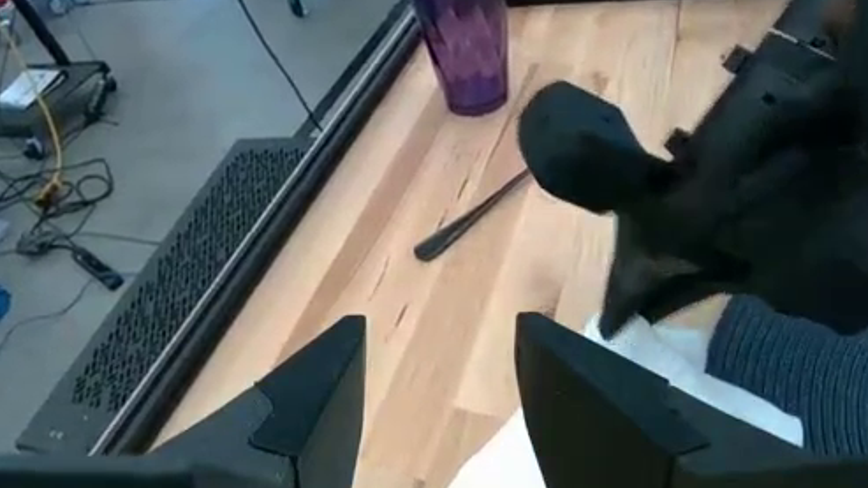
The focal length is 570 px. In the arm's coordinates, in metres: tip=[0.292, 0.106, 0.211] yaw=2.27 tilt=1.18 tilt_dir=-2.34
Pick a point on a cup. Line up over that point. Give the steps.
Cup: pixel (470, 7)
Where the gripper would land: below the image
Gap right in the image ~ 0.029 m
Gap up in the image ~ 0.390 m
Image right, in the arm's axes = (cos(yaw), sin(yaw)) = (cos(2.27), sin(2.27)) = (-0.644, 0.765)
Image up, in the arm's axes = (-sin(yaw), cos(yaw)) = (-0.765, -0.644)
Move = gap right * image right + gap up * image up = 0.029 * (-0.644, 0.765) + 0.390 * (-0.765, -0.644) = (-0.317, -0.229) m
New position = tip + move = (0.292, 0.106) + (-0.317, -0.229) = (-0.025, -0.123) m
Distance to move = sqrt((-0.317)**2 + (-0.229)**2) = 0.391 m
Already lined up (within 0.02 m)? 0.391 >= 0.02, so no
